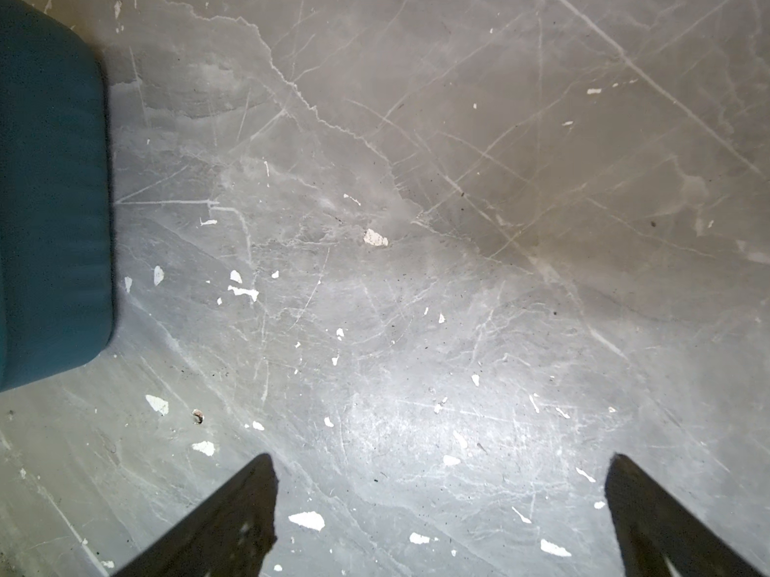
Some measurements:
Query: Report the depth value at the tub at (49, 202). Answer in cm. Round it.
Result: The camera is 20 centimetres from the tub at (49, 202).
Query: You're trying to reach the tub at (49, 202). Move left or right?
Result: My answer: left.
